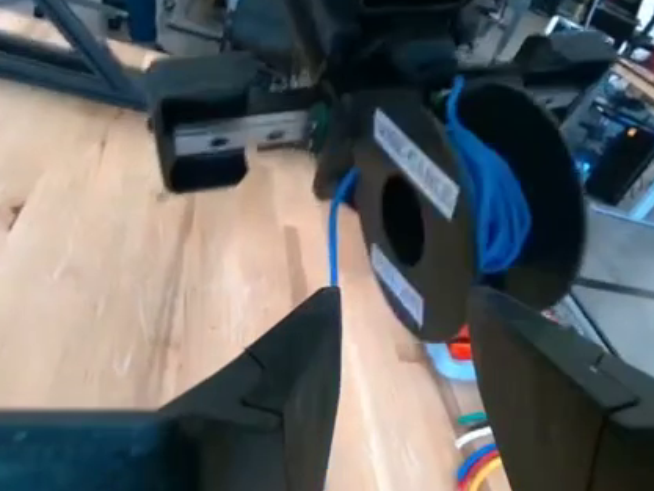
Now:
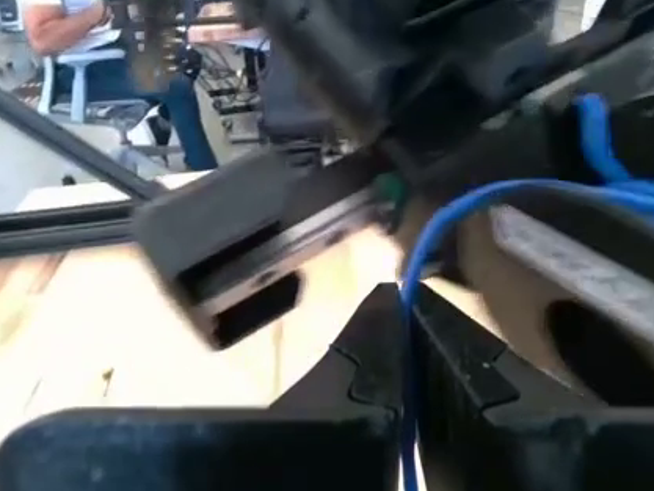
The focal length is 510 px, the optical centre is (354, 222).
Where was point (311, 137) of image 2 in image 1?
[269, 61]
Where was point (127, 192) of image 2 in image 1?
[71, 41]
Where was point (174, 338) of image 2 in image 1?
[88, 196]
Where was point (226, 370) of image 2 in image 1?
[132, 240]
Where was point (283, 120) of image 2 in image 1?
[250, 36]
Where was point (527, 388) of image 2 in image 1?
on the gripper
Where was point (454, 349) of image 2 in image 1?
on the gripper
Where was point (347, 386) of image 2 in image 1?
on the gripper
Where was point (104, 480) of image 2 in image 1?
on the gripper
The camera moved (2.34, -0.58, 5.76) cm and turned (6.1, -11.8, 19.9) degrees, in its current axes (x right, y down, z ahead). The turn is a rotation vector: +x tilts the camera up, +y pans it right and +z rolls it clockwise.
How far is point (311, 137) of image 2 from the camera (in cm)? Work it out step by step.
Match in image 1: (269, 61)
Lens distortion: small
Without the rotation = (269, 61) rotated by (-6.1, 11.8, -19.9) degrees = (335, 140)
Disparity in x = 335 − 311 = 24 px
Pixels from centre = 335 − 354 = -19 px
Depth = (focal length × move right − pixels from centre × move ahead) / disparity = (510 × 2.34 − (-19) × 5.76) / 24 = (1193.4 − (-109.44)) / 24 = 1302.84 / 24 = 54.3 cm
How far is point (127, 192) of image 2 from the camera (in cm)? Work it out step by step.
Match in image 1: (71, 41)
Lens distortion: small
Without the rotation = (71, 41) rotated by (-6.1, 11.8, -19.9) degrees = (169, 190)
Disparity in x = 169 − 127 = 42 px
Pixels from centre = 169 − 354 = -185 px
Depth = (focal length × move right − pixels from centre × move ahead) / disparity = (510 × 2.34 − (-185) × 5.76) / 42 = (1193.4 − (-1065.6)) / 42 = 2259 / 42 = 53.8 cm
